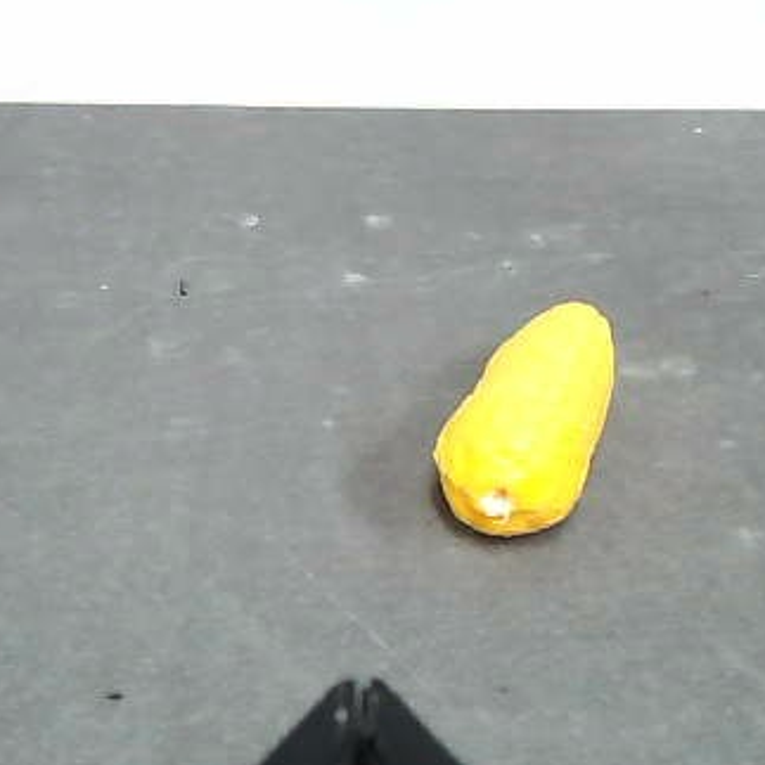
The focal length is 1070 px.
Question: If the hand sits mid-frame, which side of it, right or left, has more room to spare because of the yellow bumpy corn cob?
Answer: Left

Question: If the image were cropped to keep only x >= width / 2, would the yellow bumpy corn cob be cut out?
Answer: No

